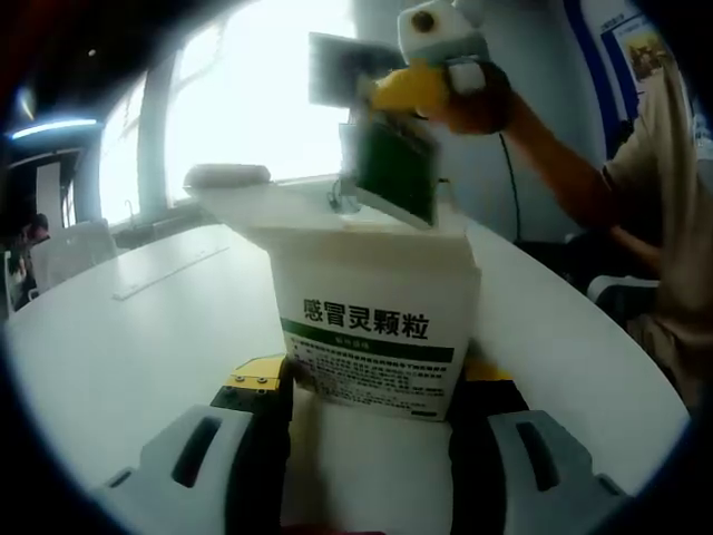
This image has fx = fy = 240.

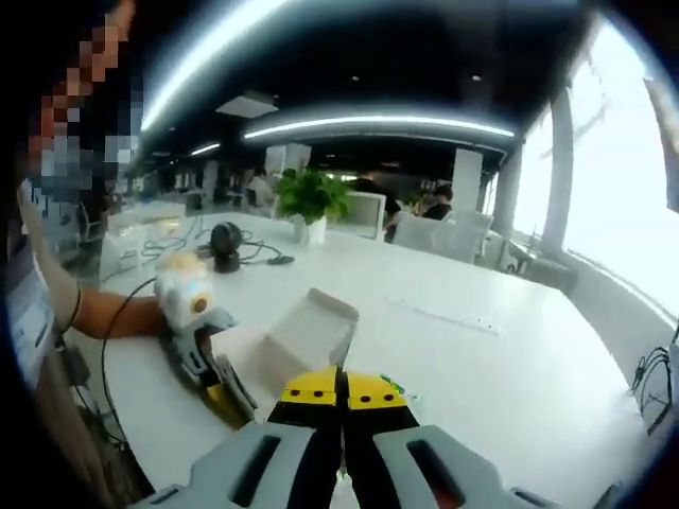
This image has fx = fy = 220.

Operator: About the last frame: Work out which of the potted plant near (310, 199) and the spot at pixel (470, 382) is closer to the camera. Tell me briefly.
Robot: The spot at pixel (470, 382) is in front.
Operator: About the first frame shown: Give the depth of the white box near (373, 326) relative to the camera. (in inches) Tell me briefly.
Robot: It's roughly 3.1 inches from the lens.
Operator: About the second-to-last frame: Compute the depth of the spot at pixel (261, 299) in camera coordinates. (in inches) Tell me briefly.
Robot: The depth is 8.1 inches.
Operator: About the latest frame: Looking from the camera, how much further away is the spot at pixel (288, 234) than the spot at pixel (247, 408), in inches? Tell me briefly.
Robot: Something like 37.3 inches.
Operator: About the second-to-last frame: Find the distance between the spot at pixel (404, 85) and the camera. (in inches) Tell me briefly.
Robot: That's 3.8 inches.
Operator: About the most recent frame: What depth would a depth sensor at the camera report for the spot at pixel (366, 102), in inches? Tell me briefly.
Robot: It's 114.2 inches away.
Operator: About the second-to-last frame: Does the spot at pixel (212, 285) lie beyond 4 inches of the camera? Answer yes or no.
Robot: yes
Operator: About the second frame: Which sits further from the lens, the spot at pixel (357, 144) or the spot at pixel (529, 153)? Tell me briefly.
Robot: The spot at pixel (357, 144) sits farther back.
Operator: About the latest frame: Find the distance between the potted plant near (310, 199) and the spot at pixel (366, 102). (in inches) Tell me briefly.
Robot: Around 121.9 inches, point to point.
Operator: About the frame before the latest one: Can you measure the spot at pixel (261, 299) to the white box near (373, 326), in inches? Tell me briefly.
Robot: 6.4 inches
